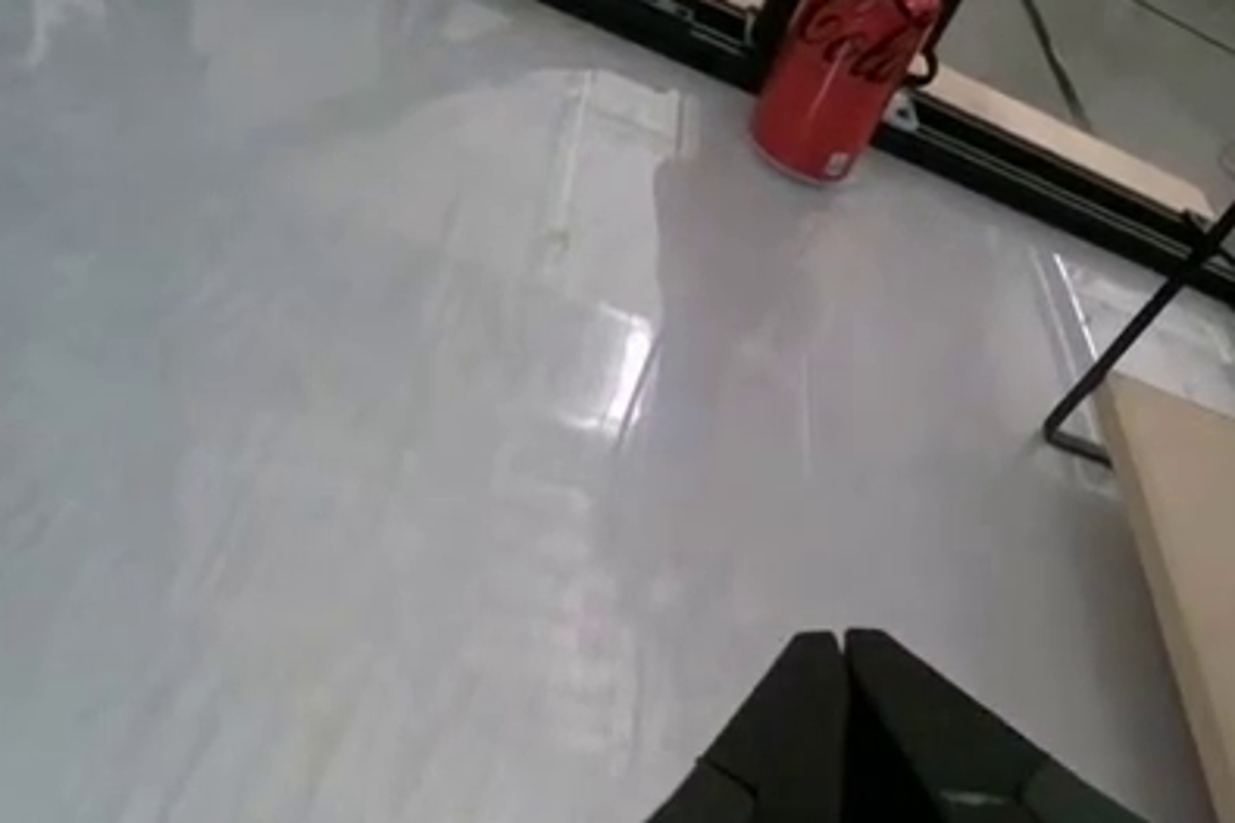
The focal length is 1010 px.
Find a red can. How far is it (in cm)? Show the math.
Location: (861, 26)
Edges: (791, 29), (904, 82)
Size in pixels = sqrt((904 - 791)**2 + (82 - 29)**2) = 125 px
Real size ~ 6.6 cm
Depth = focal length * real size / size in pixels = 1010 * 6.6 / 125 = 53.3 cm
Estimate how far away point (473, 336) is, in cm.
38.7
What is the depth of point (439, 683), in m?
0.291
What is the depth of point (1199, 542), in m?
0.419
